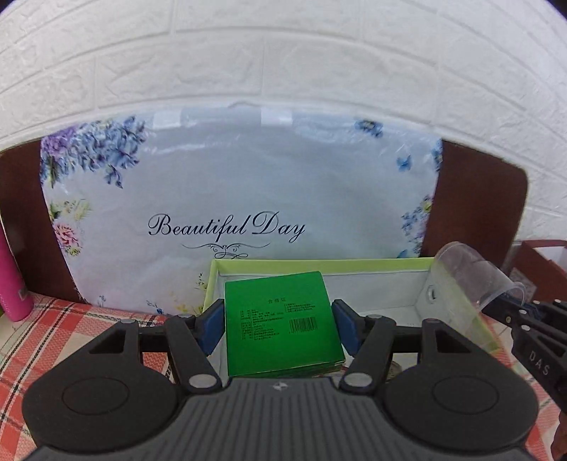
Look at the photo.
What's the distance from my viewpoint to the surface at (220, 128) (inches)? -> Roughly 8.8 in.
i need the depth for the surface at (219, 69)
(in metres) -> 0.216 m.
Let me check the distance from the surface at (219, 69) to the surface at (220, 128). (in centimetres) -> Estimated: 6.6 cm.
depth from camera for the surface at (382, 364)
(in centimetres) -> Maybe 6.6 cm.
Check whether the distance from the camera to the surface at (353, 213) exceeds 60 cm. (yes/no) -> no
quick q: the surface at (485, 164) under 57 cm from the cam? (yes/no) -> yes
